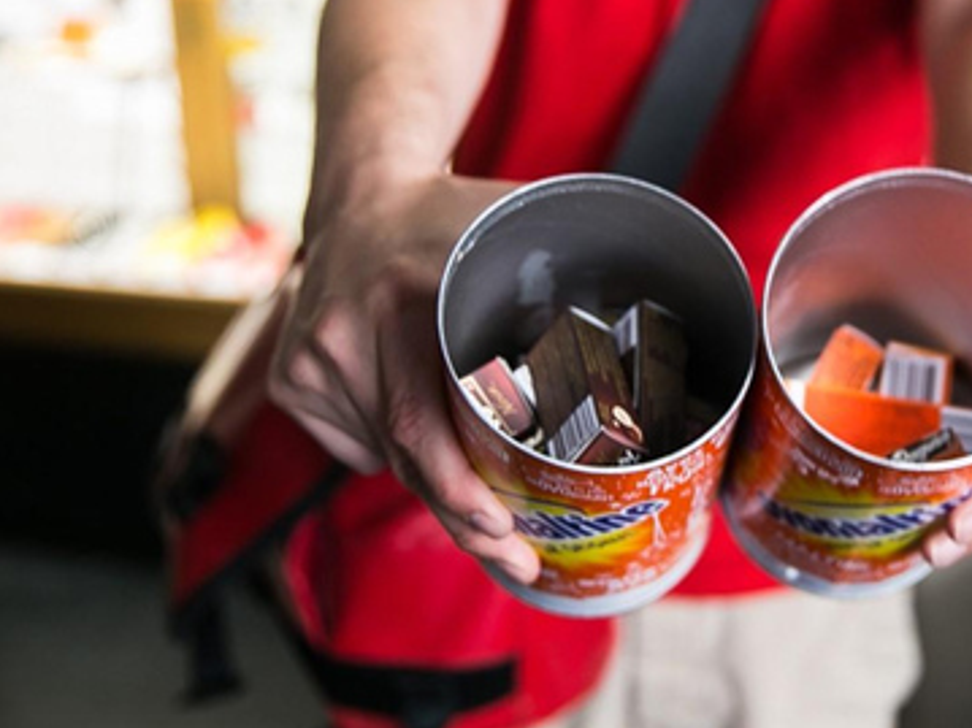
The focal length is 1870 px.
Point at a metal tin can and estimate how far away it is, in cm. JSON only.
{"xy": [597, 271], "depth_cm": 61.4}
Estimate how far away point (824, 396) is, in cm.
60.1
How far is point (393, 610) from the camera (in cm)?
85.7
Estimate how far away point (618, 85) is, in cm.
77.7
